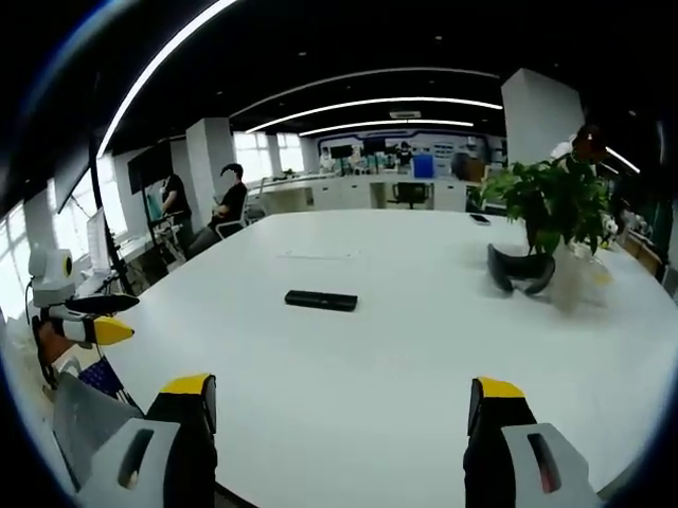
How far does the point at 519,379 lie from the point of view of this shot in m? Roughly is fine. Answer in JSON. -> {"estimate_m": 0.2}
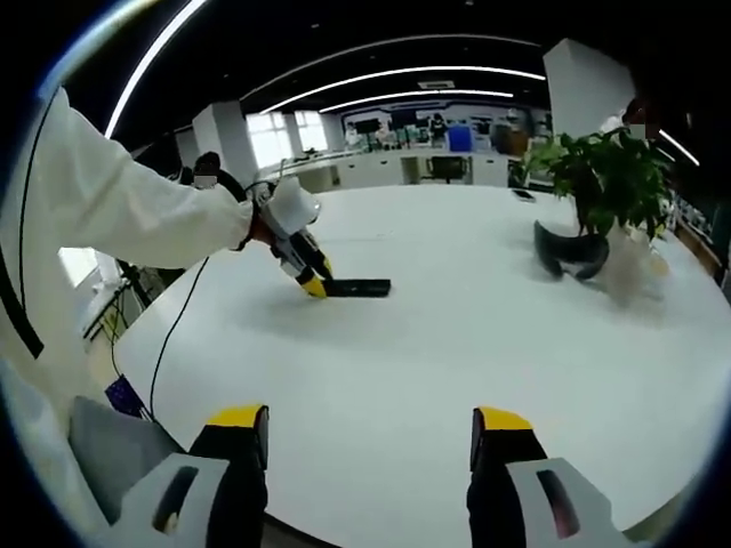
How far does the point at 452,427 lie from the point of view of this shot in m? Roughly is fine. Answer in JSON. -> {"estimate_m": 0.2}
